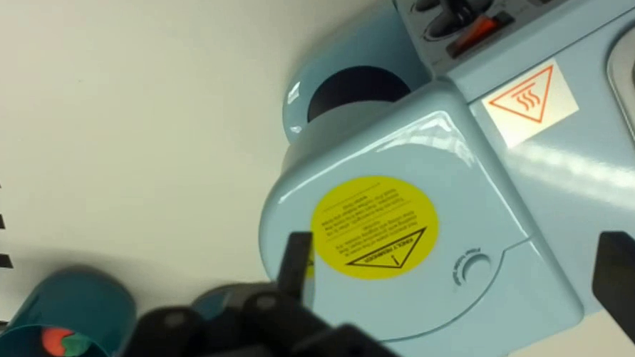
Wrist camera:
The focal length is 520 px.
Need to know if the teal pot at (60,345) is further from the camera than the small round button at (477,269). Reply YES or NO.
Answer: YES
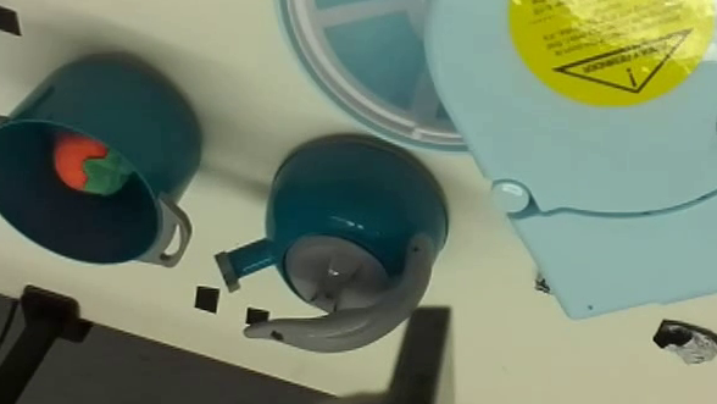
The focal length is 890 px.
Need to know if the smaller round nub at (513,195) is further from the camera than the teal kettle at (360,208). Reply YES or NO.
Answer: NO
